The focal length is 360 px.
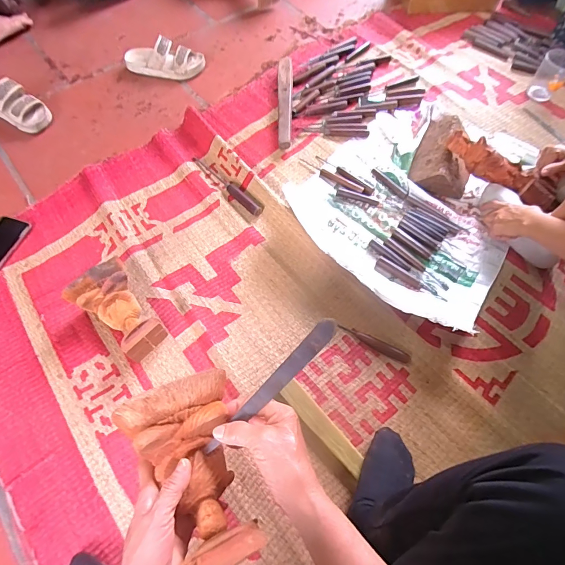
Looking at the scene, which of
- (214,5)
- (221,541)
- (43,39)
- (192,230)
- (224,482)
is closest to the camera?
(221,541)

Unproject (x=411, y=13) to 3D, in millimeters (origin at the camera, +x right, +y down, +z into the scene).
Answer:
(409, -855, 1141)

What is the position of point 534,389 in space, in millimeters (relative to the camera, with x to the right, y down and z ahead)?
(475, 201, 677)

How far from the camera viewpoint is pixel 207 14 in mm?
1152

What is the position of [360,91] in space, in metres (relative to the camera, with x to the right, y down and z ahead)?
(0.218, -0.534, 1.005)

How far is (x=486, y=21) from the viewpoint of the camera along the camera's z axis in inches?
44.28

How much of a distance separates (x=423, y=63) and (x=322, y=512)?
1179 mm

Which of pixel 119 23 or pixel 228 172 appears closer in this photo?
pixel 228 172

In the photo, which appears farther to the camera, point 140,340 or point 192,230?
point 192,230

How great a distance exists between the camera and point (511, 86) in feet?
3.357

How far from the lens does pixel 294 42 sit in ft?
3.598

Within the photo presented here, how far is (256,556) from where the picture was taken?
55.6 centimetres

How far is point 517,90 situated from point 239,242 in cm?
91.1

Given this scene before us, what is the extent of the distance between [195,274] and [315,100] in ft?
1.958

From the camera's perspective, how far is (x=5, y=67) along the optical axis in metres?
1.022

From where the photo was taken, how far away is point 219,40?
109.6 centimetres

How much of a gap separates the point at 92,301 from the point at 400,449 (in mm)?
602

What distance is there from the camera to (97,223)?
81.2 cm

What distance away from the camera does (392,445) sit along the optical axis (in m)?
0.590

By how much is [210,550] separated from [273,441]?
0.102 metres

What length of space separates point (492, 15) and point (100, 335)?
146.3 centimetres

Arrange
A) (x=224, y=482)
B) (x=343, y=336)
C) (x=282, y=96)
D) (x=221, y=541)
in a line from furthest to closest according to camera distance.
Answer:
(x=282, y=96)
(x=343, y=336)
(x=224, y=482)
(x=221, y=541)

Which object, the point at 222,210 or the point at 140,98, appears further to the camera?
the point at 140,98
